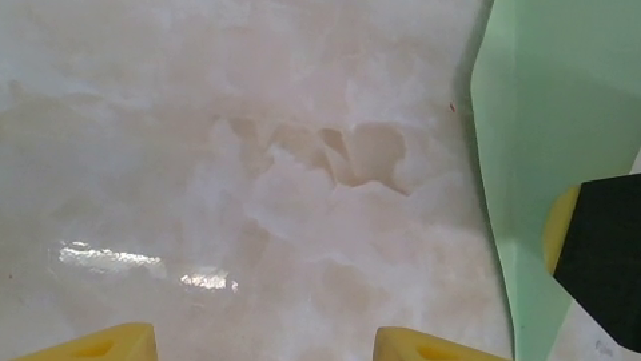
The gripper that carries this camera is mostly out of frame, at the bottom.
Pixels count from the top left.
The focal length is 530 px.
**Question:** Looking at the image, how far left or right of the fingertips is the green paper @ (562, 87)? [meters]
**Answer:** right 0.138 meters

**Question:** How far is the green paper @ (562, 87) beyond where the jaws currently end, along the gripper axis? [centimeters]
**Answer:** 16.6 centimeters

